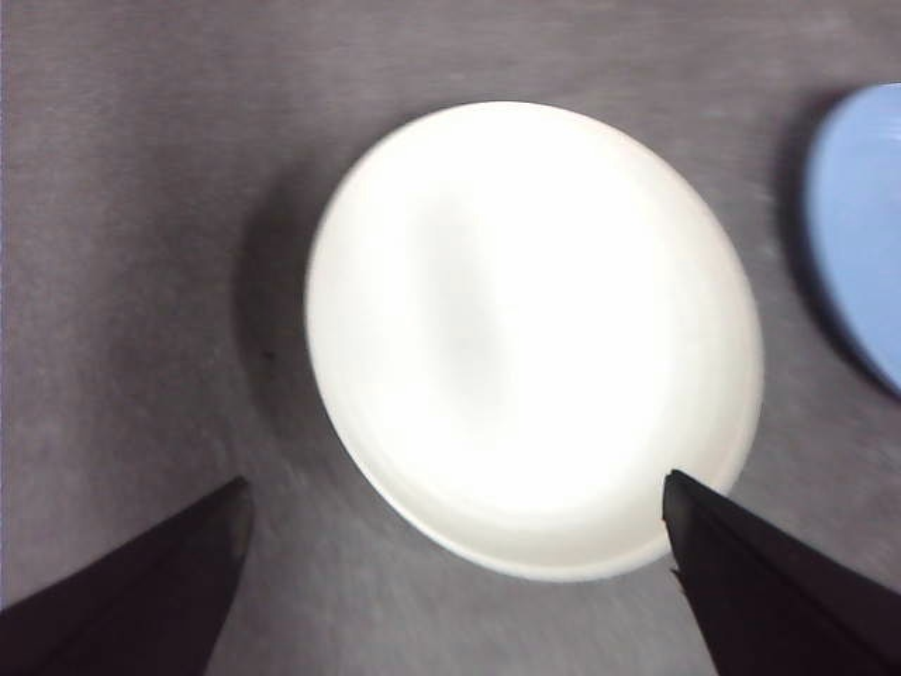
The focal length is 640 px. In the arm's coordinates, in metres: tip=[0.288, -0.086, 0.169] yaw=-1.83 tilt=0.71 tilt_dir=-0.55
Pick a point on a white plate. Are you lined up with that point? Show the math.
White plate: at (532, 331)
Where the gripper would land if lowered vertically: (377, 524)
Gap right in the image ≈ 0.066 m
Gap up in the image ≈ 0.084 m
Image right, in the arm's axes = (cos(yaw), sin(yaw)) = (cos(-1.83), sin(-1.83)) = (-0.256, -0.967)
Image up, in the arm's axes = (-sin(yaw), cos(yaw)) = (0.967, -0.256)
Move = gap right · image right + gap up · image up = 0.066 · (-0.256, -0.967) + 0.084 · (0.967, -0.256) = (0.064, -0.085) m
New position = tip + move = (0.288, -0.086) + (0.064, -0.085) = (0.352, -0.171) m
Length of the move = √(0.064² + (-0.085)²) = 0.106 m
Lined up (within 0.02 m)? 0.106 ≥ 0.02, so no
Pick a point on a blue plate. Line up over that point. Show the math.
Blue plate: at (852, 200)
Where the gripper would land if lowered vertically: (377, 524)
Gap right in the image ≈ 0.257 m
Gap up in the image ≈ 0.175 m
Image right, in the arm's axes = (cos(yaw), sin(yaw)) = (cos(-1.83), sin(-1.83)) = (-0.256, -0.967)
Image up, in the arm's axes = (-sin(yaw), cos(yaw)) = (0.967, -0.256)
Move = gap right · image right + gap up · image up = 0.257 · (-0.256, -0.967) + 0.175 · (0.967, -0.256) = (0.103, -0.293) m
New position = tip + move = (0.288, -0.086) + (0.103, -0.293) = (0.391, -0.379) m
Length of the move = √(0.103² + (-0.293)²) = 0.311 m
Lined up already (within 0.02 m)? 0.311 ≥ 0.02, so no
